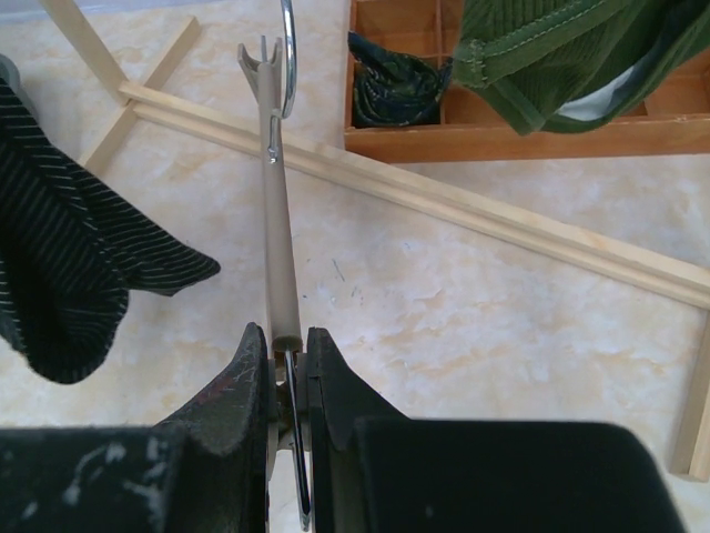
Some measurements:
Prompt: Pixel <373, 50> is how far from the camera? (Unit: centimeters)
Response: Roughly 42.8 cm from the viewpoint.

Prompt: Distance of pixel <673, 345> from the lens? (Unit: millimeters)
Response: Around 395 mm.

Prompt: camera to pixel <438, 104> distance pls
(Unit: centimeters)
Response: About 43.6 cm from the camera.

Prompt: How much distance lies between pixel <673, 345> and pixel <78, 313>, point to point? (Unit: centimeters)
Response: Roughly 42.4 cm in a straight line.

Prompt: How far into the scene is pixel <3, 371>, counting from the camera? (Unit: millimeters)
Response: Pixel <3, 371> sits about 424 mm away.

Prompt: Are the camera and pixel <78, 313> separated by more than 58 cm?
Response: no

